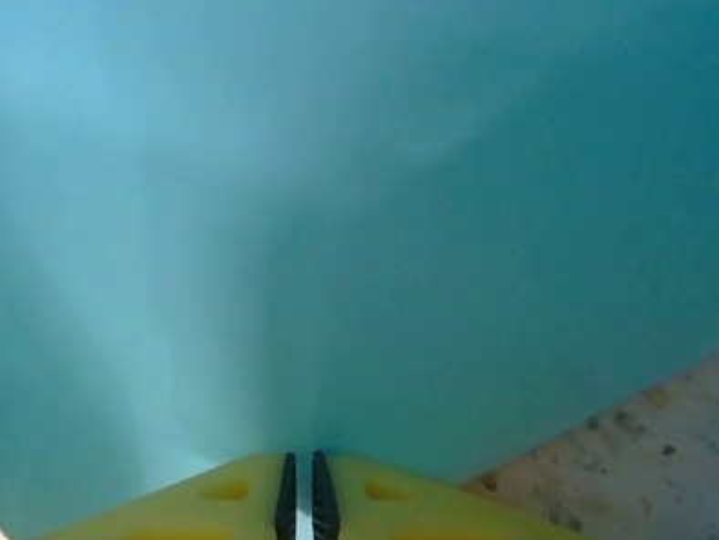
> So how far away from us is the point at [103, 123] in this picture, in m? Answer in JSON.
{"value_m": 0.095}
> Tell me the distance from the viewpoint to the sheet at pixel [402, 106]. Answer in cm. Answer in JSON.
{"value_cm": 7.3}
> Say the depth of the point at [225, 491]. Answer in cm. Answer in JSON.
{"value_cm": 7.9}
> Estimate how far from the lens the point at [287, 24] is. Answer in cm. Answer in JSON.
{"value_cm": 7.6}
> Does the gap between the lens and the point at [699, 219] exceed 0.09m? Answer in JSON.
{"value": false}
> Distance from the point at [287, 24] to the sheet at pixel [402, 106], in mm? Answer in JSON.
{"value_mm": 16}
